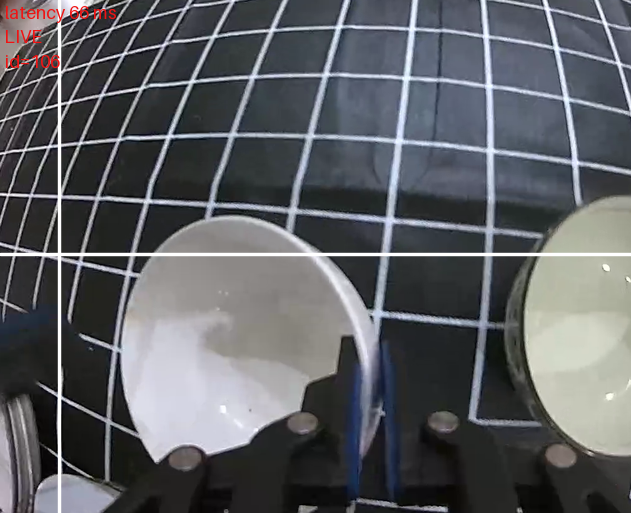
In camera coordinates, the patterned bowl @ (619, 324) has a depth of 14.8 cm.
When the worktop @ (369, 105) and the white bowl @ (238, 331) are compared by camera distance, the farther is the worktop.
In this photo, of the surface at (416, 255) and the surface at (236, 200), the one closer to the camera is the surface at (416, 255).
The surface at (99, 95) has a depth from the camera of 29.0 cm.
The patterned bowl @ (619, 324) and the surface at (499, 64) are 17.8 cm apart.
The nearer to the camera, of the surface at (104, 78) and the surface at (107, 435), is the surface at (107, 435).
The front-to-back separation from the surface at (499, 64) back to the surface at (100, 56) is 10.3 cm.
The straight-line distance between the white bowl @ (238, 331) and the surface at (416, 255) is 9.5 cm.
